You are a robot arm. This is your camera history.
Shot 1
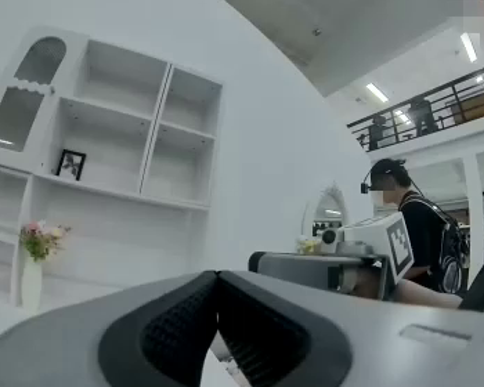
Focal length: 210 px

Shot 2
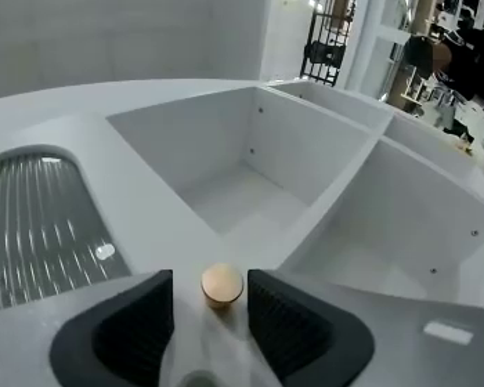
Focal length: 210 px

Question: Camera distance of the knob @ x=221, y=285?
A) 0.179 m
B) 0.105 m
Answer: B) 0.105 m

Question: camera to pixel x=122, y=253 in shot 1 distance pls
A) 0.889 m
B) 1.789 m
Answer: A) 0.889 m

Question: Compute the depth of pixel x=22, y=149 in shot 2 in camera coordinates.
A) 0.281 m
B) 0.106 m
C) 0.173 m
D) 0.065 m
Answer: C) 0.173 m

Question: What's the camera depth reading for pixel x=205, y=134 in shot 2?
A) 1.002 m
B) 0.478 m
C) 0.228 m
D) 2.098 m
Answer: B) 0.478 m

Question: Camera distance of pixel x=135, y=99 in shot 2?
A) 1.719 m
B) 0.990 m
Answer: B) 0.990 m

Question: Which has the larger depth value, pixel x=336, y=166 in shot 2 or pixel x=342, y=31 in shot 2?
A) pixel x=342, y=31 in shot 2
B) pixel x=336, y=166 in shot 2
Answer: A) pixel x=342, y=31 in shot 2

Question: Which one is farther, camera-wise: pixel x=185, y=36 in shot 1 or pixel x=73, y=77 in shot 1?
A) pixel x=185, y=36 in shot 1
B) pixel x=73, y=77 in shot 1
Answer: A) pixel x=185, y=36 in shot 1

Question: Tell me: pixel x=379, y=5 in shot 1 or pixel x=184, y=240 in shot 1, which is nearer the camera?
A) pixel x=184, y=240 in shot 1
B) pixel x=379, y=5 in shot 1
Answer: A) pixel x=184, y=240 in shot 1

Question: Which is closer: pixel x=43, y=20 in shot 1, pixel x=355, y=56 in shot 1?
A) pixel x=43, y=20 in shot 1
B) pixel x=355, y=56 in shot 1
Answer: A) pixel x=43, y=20 in shot 1

